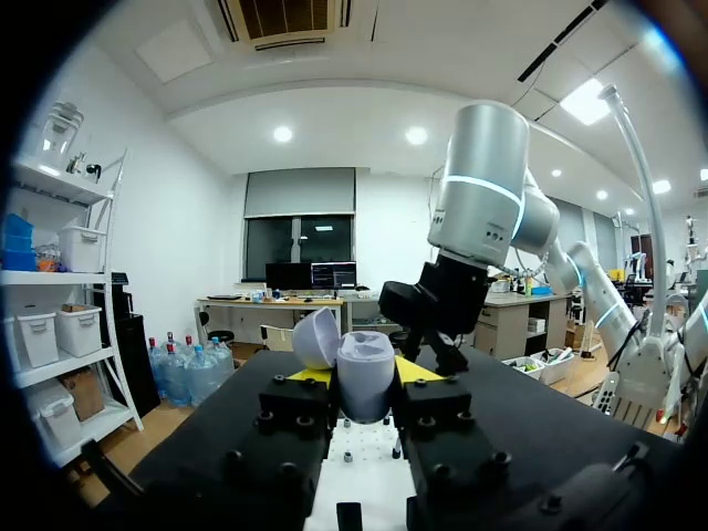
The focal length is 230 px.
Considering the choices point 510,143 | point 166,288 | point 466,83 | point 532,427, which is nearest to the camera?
point 510,143

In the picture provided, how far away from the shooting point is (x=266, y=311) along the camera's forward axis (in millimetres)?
2775

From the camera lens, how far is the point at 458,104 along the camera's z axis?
1.553 metres

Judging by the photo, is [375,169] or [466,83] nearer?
[466,83]

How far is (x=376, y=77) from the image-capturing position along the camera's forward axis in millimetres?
1410

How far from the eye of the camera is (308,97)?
151.7 centimetres

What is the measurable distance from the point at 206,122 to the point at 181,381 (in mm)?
2251

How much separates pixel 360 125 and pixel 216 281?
8.263 ft

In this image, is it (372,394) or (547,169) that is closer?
(372,394)

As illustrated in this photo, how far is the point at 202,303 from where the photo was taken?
6.810 feet

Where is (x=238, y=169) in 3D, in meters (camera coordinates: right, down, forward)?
(-1.733, -1.376, 2.643)

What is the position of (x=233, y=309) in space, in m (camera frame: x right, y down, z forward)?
(-1.743, 0.521, 2.727)

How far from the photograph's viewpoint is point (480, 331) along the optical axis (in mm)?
1827

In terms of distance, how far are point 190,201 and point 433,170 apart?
3.103 meters

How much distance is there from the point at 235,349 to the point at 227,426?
272.6cm

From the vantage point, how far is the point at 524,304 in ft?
5.254

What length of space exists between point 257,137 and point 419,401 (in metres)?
2.691

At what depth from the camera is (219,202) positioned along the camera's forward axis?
2.591 metres

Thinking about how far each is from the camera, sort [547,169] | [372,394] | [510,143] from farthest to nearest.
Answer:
[547,169] → [510,143] → [372,394]

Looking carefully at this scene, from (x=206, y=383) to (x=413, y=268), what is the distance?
2.616m

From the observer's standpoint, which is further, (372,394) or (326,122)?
(326,122)

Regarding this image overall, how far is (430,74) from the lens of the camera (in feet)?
4.328

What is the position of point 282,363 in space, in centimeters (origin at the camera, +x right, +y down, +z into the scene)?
(-22.3, 25.4, 57.0)
